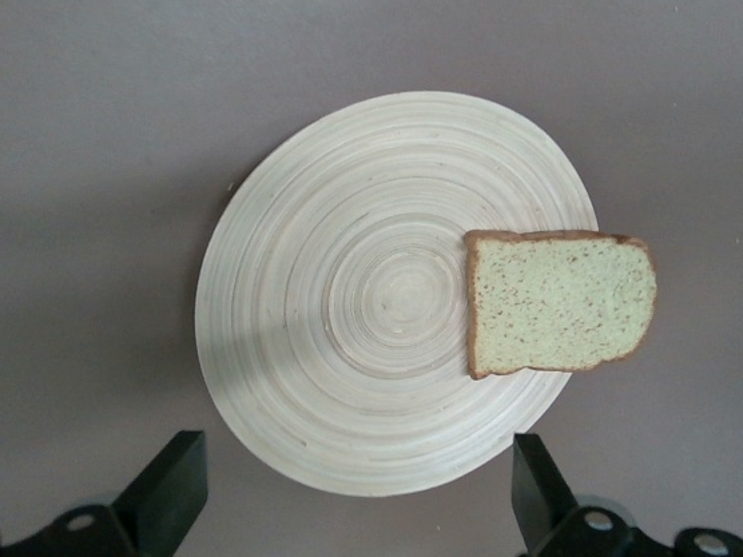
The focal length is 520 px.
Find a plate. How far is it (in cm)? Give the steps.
Location: (350, 309)
Opposite edges: (353, 495), (427, 93)
Size in pixels = sqrt((427 - 353)^2 + (495 - 93)^2) = 409 px
True size ≈ 29.3 cm
Distance from the camera = focal length * true size / size in pixels = 520 * 29.3 / 409 = 37.3 cm
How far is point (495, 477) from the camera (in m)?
0.475
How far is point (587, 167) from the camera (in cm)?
42.3
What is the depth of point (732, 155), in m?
0.473
